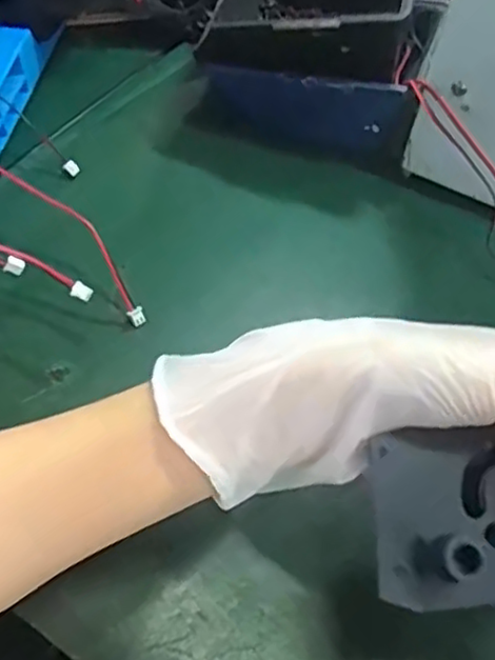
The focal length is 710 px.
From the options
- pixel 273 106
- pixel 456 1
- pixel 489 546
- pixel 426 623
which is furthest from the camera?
pixel 273 106

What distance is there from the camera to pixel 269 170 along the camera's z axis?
0.452 m

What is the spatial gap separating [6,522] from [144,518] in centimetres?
4.9

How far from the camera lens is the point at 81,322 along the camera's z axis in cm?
36.3

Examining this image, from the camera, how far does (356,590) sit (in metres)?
0.296

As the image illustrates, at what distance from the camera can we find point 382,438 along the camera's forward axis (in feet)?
0.784

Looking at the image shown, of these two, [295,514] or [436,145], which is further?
[436,145]

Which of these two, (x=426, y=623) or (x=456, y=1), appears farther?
(x=456, y=1)

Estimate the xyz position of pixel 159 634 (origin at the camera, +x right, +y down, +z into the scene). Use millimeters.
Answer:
(-34, 117, 274)

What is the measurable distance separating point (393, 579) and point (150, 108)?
1.174 feet

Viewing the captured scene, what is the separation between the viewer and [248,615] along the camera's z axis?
0.285 meters

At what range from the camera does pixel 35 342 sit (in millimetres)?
354

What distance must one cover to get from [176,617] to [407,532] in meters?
0.104

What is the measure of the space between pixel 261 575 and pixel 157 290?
15.6 centimetres

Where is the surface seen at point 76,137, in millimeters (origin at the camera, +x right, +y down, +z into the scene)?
(-111, -125, 453)

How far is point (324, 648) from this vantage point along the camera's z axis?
28.0 centimetres

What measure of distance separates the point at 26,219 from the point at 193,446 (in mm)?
226

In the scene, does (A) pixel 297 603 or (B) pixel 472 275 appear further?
(B) pixel 472 275

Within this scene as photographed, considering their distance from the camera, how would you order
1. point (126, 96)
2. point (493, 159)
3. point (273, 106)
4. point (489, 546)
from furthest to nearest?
point (126, 96) > point (273, 106) > point (493, 159) > point (489, 546)

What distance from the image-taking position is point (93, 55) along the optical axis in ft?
1.689

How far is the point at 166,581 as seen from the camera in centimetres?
28.6

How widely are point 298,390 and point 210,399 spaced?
3.0cm

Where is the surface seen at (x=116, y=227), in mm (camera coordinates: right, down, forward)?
(-74, -57, 395)
